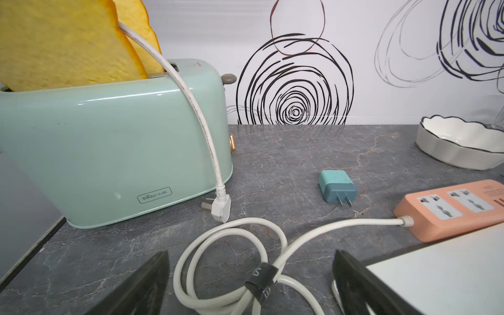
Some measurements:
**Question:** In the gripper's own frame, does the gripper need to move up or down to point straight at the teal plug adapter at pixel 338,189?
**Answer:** down

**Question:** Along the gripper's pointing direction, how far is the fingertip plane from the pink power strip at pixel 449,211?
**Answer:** 0.104 meters

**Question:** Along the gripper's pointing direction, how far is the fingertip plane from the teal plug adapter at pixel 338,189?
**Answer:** 0.145 meters

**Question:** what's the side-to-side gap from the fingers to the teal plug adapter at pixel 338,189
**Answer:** 0.127 meters to the right

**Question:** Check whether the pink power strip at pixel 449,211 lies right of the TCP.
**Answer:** yes

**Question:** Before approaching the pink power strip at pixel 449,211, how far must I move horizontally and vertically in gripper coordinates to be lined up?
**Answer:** 0.246 meters to the right, 0.063 meters down

